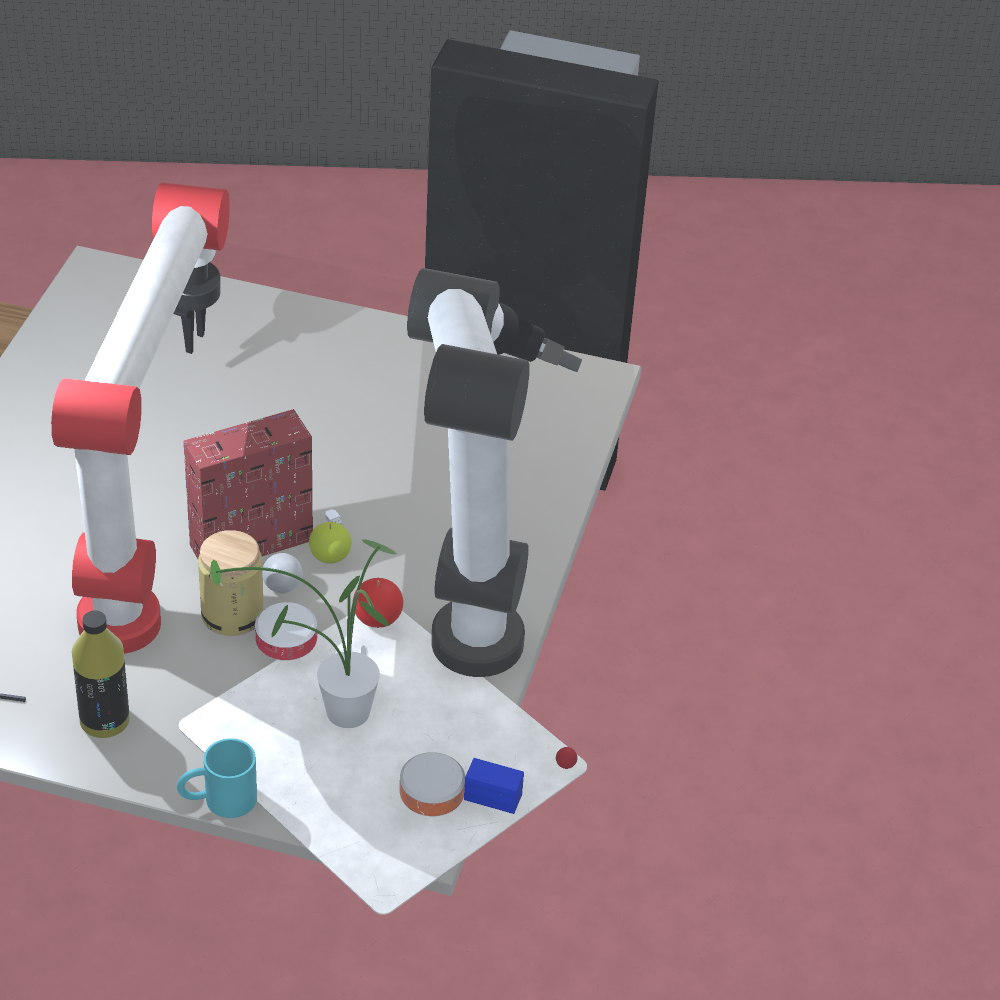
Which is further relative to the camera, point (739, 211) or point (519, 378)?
point (739, 211)

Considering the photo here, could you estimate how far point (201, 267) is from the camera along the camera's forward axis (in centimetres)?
340.0

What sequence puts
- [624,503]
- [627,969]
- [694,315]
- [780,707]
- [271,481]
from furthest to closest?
[694,315]
[624,503]
[780,707]
[627,969]
[271,481]

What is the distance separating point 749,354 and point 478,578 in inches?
79.44

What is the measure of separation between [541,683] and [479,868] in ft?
1.442

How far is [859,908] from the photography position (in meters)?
3.927

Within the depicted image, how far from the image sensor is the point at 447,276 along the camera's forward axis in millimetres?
3182

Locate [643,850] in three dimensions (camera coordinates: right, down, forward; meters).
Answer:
(0.246, 0.601, 3.994)

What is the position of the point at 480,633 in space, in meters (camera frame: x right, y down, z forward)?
(-0.026, 0.181, 3.166)

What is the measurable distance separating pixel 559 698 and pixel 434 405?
1.558m

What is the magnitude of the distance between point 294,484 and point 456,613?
31.1 centimetres

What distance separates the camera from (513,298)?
4.376 metres

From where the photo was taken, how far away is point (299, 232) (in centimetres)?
521.1

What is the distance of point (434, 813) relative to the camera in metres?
3.003

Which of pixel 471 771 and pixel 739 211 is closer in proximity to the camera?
pixel 471 771

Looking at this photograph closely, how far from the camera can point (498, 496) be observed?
293.6 cm

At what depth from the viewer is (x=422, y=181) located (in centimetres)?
537.3

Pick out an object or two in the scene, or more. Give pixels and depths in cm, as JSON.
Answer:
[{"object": "can", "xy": [432, 784], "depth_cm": 300.6}, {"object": "block", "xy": [493, 785], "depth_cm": 299.6}]
